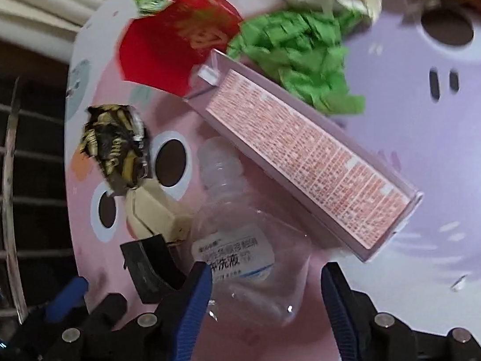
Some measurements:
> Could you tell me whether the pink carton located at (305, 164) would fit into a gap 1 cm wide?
no
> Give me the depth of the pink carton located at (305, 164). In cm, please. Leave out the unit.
10.8
